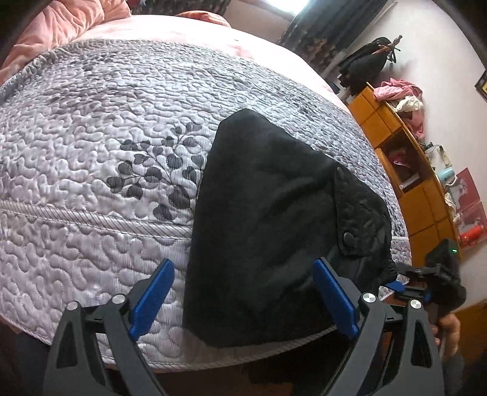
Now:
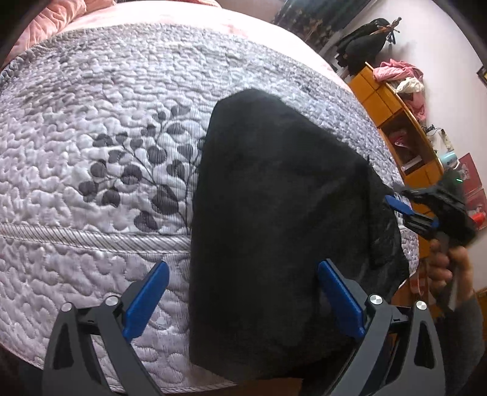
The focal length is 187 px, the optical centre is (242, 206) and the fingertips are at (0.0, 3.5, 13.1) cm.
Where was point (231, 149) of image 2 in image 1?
[227, 160]
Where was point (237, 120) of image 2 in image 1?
[234, 136]
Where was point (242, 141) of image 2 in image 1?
[236, 154]
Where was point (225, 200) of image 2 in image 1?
[220, 201]
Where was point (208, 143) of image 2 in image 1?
[211, 154]
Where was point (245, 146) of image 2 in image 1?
[238, 158]
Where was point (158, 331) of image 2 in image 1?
[163, 304]
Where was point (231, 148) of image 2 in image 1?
[227, 159]
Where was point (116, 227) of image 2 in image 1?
[137, 215]
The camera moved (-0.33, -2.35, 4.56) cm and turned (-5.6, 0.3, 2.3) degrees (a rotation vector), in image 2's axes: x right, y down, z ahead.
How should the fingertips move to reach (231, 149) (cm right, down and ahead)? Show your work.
Match in image 1: (227, 160)
Lens distortion: small
Without the rotation = (227, 160) rotated by (5.6, -0.3, -2.3) degrees = (223, 141)
Disparity in x = 223 - 231 = -8 px, too small to triangulate
Depth ~ 14.3 cm
Right of the camera ~ -0.9 cm
Down from the camera ~ -4.6 cm
From the fingertips = (right, down, depth) - fingertips = (-0.9, -4.6, 14.3) - (0.0, 3.5, 13.1) = (-0.9, -8.1, 1.2) cm
Between the fingers? no
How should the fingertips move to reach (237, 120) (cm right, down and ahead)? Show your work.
Match in image 1: (234, 136)
Lens distortion: small
Without the rotation = (234, 136) rotated by (5.6, -0.3, -2.3) degrees = (229, 115)
Disparity in x = 229 - 237 = -8 px, too small to triangulate
Depth ~ 15.2 cm
Right of the camera ~ -0.5 cm
Down from the camera ~ -7.6 cm
From the fingertips = (right, down, depth) - fingertips = (-0.5, -7.6, 15.2) - (0.0, 3.5, 13.1) = (-0.5, -11.1, 2.1) cm
Between the fingers? no
